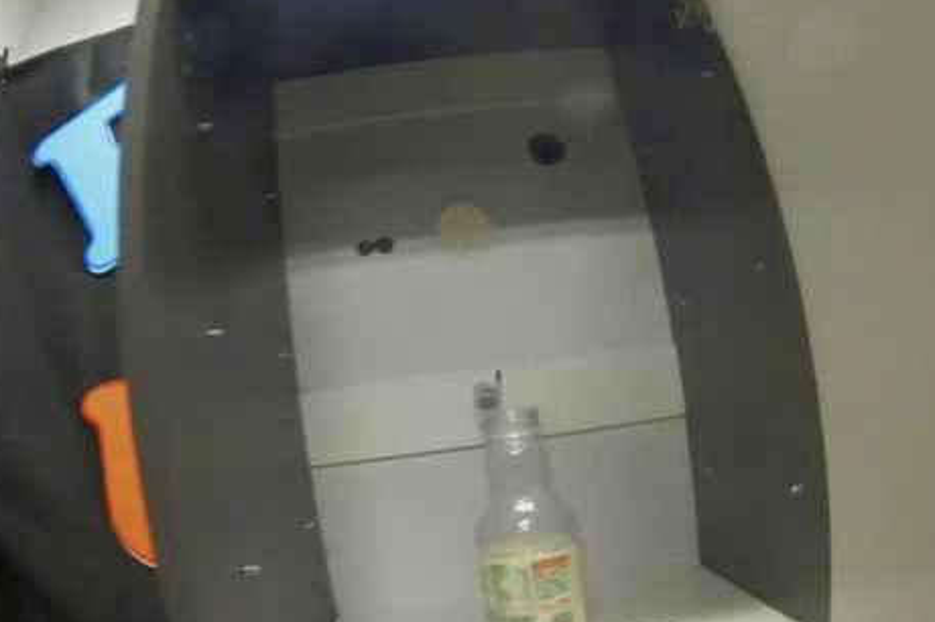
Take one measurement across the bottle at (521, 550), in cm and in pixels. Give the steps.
True span ≈ 5.7 cm
Opposite edges: (481, 554), (580, 545)
Span in pixels = √((580 - 481)² + (554 - 545)²) = 99 px
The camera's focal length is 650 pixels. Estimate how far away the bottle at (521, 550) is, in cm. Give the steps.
Depth = focal length × true span / span in pixels = 650 × 5.7 / 99 = 37.4 cm
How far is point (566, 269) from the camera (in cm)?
59.7
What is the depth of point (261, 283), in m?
0.506
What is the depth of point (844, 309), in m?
0.284
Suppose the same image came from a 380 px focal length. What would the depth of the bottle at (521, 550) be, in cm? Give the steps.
Depth = focal length × true span / span in pixels = 380 × 5.7 / 99 = 21.9 cm
